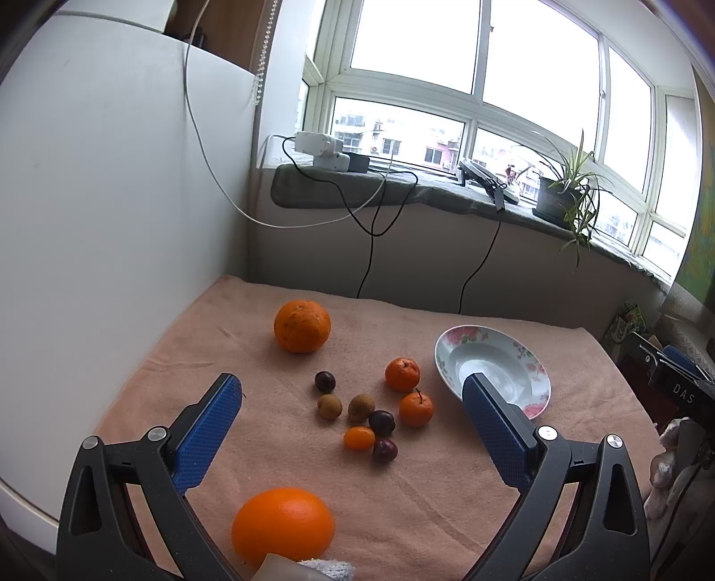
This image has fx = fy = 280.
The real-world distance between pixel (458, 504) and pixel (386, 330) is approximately 27 cm.
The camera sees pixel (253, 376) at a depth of 29 cm.
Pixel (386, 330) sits 41 cm from the camera.
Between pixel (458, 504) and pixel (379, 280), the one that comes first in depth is pixel (458, 504).
